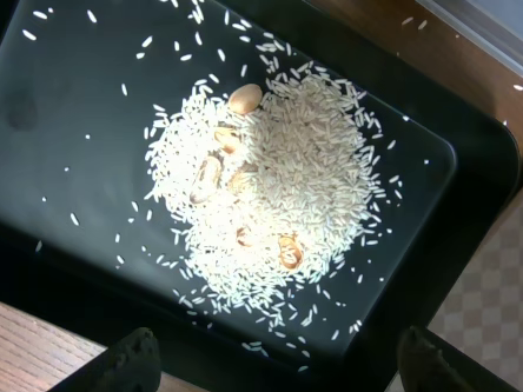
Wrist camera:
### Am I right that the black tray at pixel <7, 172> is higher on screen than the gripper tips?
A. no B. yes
B.

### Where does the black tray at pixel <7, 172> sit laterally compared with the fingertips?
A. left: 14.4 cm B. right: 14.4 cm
A.

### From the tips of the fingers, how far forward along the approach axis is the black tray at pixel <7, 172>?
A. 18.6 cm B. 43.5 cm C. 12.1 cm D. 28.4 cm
C.

